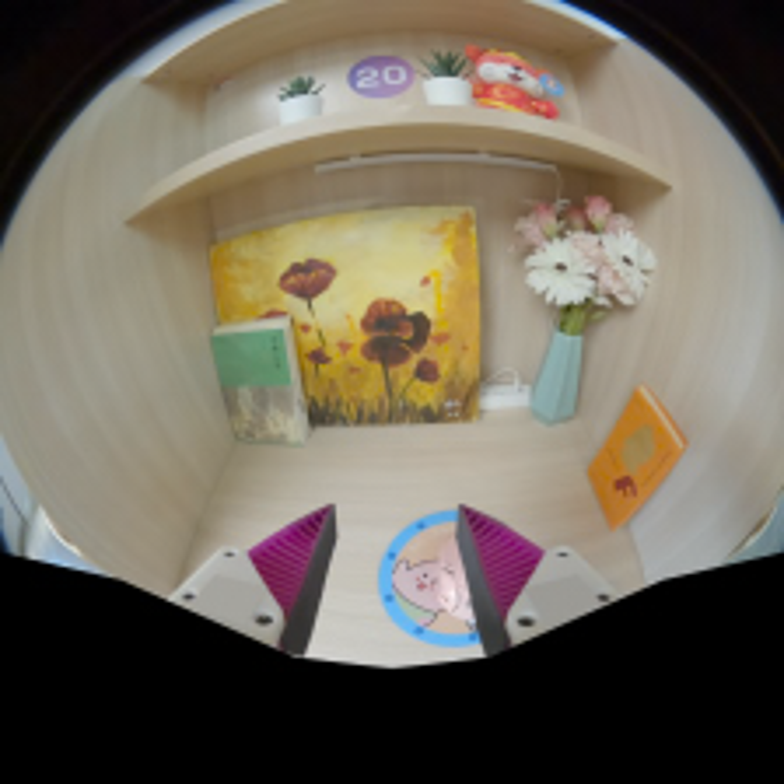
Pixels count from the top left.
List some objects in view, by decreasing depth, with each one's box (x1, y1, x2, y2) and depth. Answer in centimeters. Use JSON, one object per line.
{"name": "white power strip", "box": [480, 382, 532, 410], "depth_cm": 61.5}
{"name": "green and white book", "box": [210, 315, 308, 444], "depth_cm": 51.9}
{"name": "light blue vase", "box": [532, 329, 584, 424], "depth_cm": 50.2}
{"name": "yellow flower painting", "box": [210, 206, 480, 424], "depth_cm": 50.2}
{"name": "pink and white flower", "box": [514, 217, 546, 248], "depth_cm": 39.6}
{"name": "pink and white flower", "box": [532, 203, 560, 242], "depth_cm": 35.7}
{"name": "pink and white flower", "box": [564, 206, 588, 231], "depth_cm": 35.6}
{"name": "round blue pig coaster", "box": [378, 511, 480, 648], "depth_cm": 35.3}
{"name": "pink and white flower", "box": [595, 262, 637, 308], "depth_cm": 33.7}
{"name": "pink and white flower", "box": [567, 231, 606, 273], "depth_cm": 32.8}
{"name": "orange book", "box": [588, 385, 686, 528], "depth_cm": 30.9}
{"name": "pink and white flower", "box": [606, 214, 634, 234], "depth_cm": 30.7}
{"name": "pink and white flower", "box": [584, 196, 612, 231], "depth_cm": 30.2}

